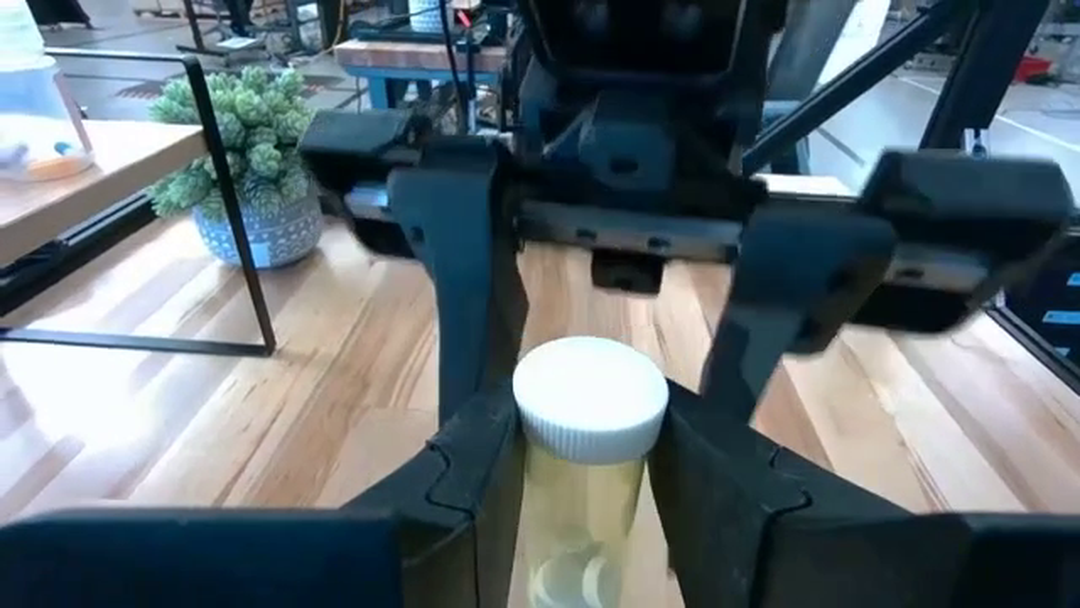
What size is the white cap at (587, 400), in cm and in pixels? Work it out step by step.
Actual size: about 2.5 cm
Edges: (517, 400), (667, 400)
Apparent size = 667 - 517 = 150 px
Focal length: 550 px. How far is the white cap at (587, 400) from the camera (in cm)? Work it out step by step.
Depth = focal length * actual size / apparent size = 550 * 2.5 / 150 = 9.2 cm
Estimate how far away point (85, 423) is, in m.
0.299
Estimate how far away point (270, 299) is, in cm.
40.6
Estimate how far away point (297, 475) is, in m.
0.274
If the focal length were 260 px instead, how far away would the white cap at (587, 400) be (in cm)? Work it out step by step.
Depth = focal length * actual size / apparent size = 260 * 2.5 / 150 = 4.3 cm
